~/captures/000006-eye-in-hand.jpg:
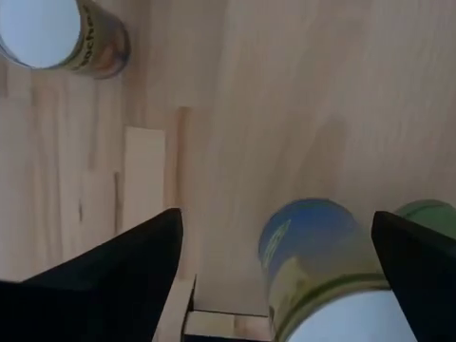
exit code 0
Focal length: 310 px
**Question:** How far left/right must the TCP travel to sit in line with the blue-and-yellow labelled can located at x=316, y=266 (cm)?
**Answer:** I need to move sideways to line up with the blue-and-yellow labelled can located at x=316, y=266, and the move is 1.5 cm right.

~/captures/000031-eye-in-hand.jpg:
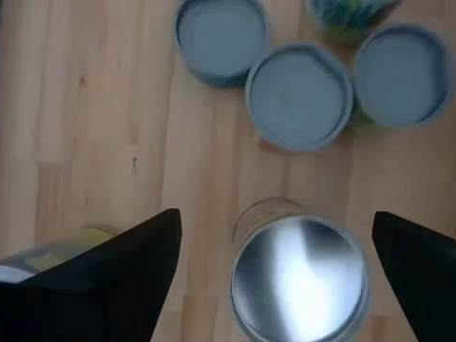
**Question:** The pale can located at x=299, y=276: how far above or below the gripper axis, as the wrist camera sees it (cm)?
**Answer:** Measured in the wrist cam image, the pale can located at x=299, y=276's vertical distance from the end effector's aim line is 3.4 cm down.

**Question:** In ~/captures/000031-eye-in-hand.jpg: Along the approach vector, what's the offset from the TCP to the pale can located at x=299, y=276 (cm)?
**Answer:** The approach depth from the fingertips to the pale can located at x=299, y=276 is about 1.5 cm.

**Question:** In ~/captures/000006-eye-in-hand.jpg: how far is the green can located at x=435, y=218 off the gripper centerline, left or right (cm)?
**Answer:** The side-to-side move that centers the gripper on the green can located at x=435, y=218 is 9.1 cm right.

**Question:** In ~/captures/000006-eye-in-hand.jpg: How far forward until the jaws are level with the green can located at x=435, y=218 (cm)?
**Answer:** The forward offset of the green can located at x=435, y=218 from the gripper's fingertips along the gripper's pointing direction is 5.9 cm.

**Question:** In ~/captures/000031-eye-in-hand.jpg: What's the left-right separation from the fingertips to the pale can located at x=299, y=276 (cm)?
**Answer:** The lateral move that lines the hand up with the pale can located at x=299, y=276 is 0.9 cm right.

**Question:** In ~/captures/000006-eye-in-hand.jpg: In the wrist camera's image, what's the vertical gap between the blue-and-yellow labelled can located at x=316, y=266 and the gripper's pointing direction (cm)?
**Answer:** Viewed through the wrist-mounted camera, the blue-and-yellow labelled can located at x=316, y=266 is displaced vertically from the gripper's boresight by 2.6 cm down.

